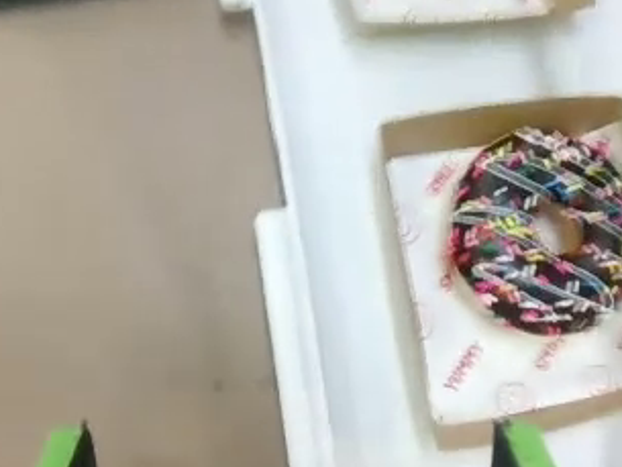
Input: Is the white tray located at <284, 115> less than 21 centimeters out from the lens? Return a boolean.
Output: false
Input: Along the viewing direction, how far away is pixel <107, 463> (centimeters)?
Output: 30.8 centimeters
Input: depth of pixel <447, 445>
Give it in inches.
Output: 11.9 inches
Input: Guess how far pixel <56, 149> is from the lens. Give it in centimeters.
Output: 32.7 centimeters
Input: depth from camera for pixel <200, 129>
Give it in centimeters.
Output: 33.8 centimeters
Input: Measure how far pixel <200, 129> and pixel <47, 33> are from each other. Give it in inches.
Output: 3.6 inches
